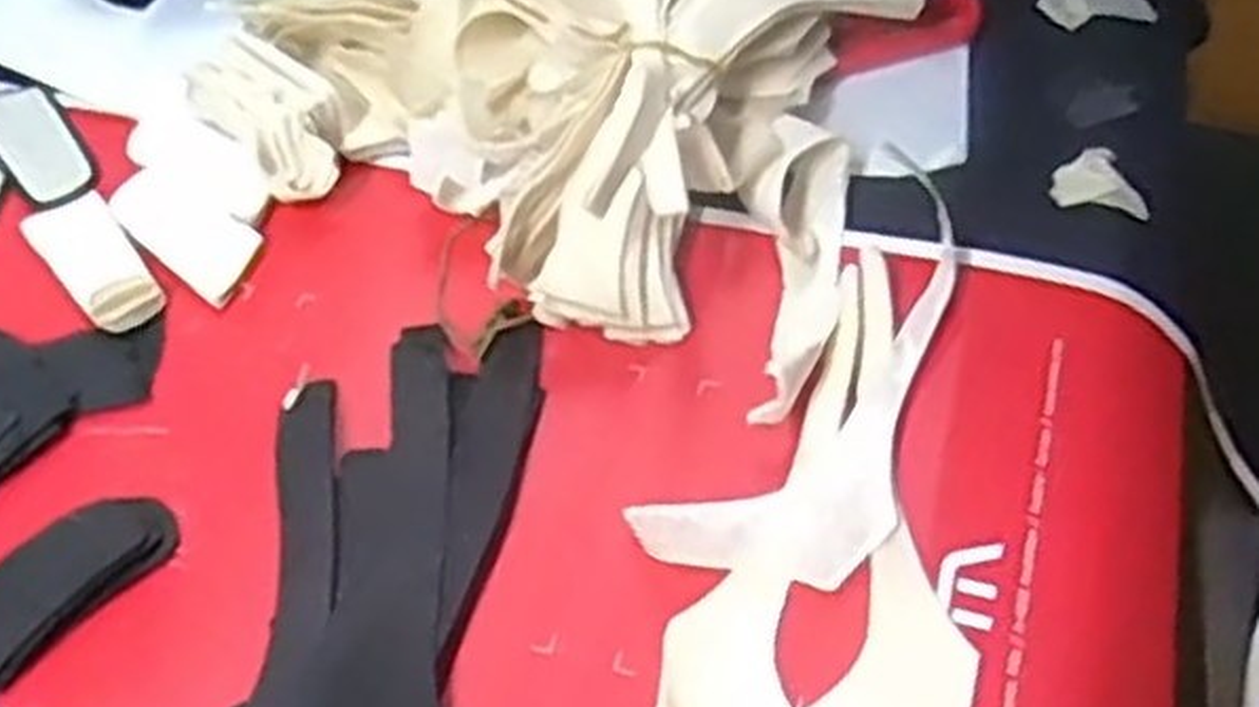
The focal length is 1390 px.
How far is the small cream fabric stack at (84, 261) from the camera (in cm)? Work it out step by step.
Endpoints: (55, 205), (136, 328)
Actual size ≈ 5.2 cm
Size in the image = √((136 - 55)² + (328 - 205)²) = 147 px
Depth = focal length × actual size / size in the image = 1390 × 5.2 / 147 = 49.2 cm
